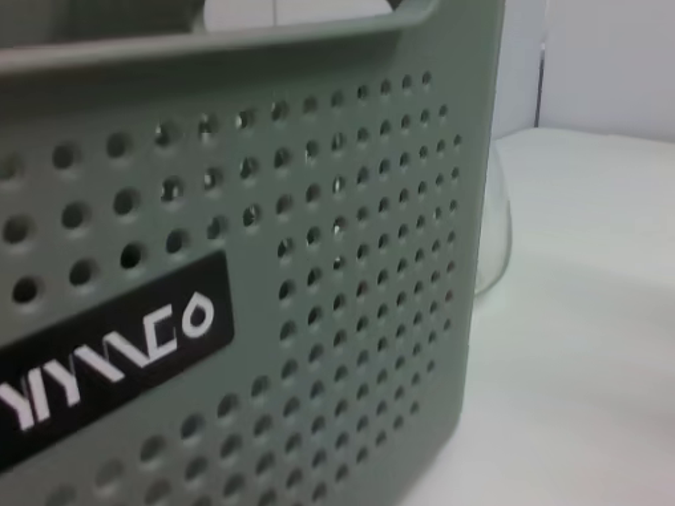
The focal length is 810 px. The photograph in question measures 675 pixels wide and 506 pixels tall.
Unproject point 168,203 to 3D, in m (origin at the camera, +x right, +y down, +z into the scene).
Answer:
(-0.032, -0.009, 0.153)

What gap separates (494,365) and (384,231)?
0.555 feet

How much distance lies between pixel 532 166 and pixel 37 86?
615mm

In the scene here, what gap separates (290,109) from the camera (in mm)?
174

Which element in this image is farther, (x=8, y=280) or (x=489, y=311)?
(x=489, y=311)

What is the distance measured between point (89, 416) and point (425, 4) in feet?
0.40

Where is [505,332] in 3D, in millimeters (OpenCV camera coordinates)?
(82, 39, 397)

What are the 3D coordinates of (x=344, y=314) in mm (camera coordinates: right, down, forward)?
(2, 16, 209)

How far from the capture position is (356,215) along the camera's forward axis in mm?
204

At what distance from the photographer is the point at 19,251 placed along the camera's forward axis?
0.13 meters

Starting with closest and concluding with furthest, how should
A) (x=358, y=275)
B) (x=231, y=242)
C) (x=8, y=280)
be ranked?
1. (x=8, y=280)
2. (x=231, y=242)
3. (x=358, y=275)

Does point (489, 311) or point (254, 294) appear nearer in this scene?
point (254, 294)

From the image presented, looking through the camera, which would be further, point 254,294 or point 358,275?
point 358,275

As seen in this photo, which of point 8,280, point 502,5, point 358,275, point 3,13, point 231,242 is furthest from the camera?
point 3,13

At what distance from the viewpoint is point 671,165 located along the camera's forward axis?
0.70 meters

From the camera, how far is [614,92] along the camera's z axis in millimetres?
807

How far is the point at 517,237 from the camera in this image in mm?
528

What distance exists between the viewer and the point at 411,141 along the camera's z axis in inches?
8.60

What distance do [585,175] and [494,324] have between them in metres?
0.31

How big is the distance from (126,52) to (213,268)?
0.05 meters

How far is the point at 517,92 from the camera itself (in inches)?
32.20

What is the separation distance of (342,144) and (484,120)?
0.08 metres

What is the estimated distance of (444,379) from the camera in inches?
10.69
